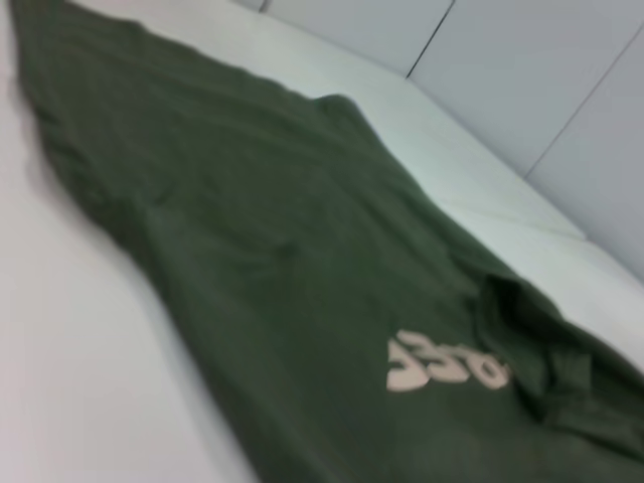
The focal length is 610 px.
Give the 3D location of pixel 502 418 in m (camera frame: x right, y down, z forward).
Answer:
(0.126, 0.117, 0.416)

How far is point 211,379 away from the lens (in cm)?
30.4

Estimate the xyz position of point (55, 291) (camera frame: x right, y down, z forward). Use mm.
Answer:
(-129, 23, 306)

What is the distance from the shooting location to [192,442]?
274 millimetres

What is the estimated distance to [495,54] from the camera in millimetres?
1247

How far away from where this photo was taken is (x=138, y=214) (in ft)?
1.230

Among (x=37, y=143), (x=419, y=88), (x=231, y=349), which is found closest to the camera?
(x=231, y=349)

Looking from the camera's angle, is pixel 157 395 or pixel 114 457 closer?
pixel 114 457

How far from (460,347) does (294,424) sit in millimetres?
209

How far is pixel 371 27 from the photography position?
127.8cm

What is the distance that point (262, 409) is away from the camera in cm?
29.8

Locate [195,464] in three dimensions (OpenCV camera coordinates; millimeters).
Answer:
(-52, 94, 266)

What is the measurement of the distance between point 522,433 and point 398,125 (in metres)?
0.665

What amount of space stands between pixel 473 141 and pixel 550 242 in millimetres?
384

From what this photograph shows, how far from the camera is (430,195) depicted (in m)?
0.773

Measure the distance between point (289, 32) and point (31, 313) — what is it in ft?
3.147

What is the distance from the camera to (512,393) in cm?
44.5

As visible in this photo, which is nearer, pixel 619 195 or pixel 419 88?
pixel 619 195

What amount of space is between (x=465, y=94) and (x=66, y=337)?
1.152 metres

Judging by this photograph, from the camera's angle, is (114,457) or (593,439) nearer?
(114,457)

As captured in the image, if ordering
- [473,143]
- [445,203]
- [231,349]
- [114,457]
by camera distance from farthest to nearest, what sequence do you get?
[473,143], [445,203], [231,349], [114,457]

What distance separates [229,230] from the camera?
0.438 metres

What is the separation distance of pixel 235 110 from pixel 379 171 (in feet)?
0.614
